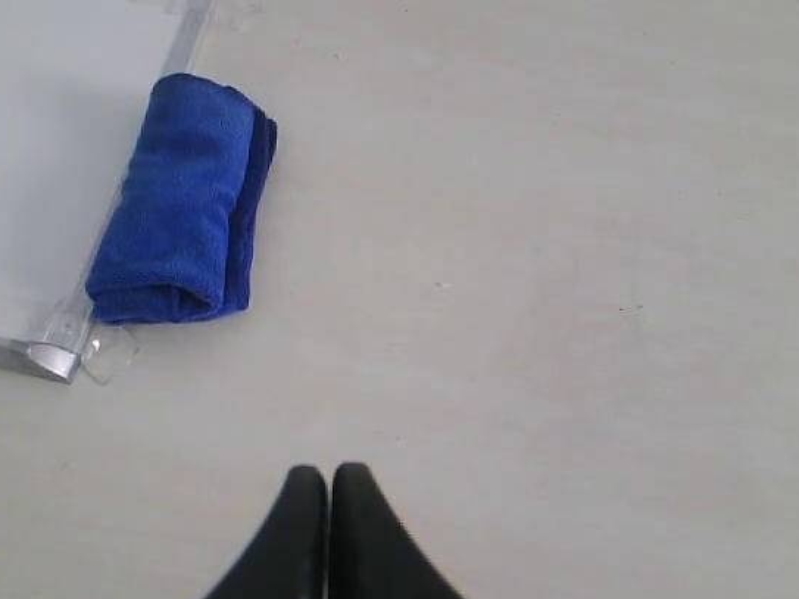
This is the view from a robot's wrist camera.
width (the blue cloth): 7.6 centimeters
